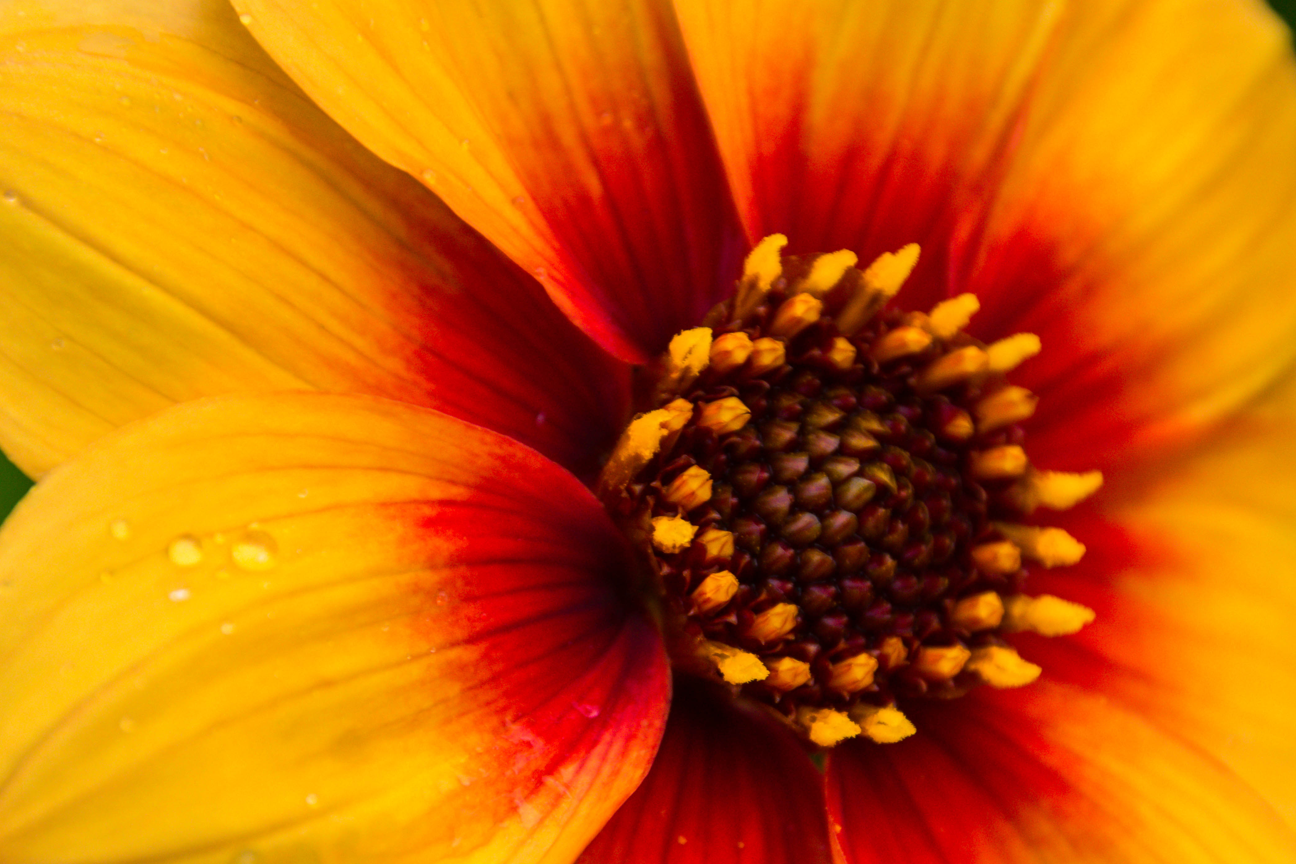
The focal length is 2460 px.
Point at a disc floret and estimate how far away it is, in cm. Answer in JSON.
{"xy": [841, 497], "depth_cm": 11.4}
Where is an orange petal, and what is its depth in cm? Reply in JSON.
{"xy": [280, 716], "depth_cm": 9.5}
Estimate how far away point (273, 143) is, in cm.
10.6
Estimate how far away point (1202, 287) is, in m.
0.126
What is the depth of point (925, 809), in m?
0.114
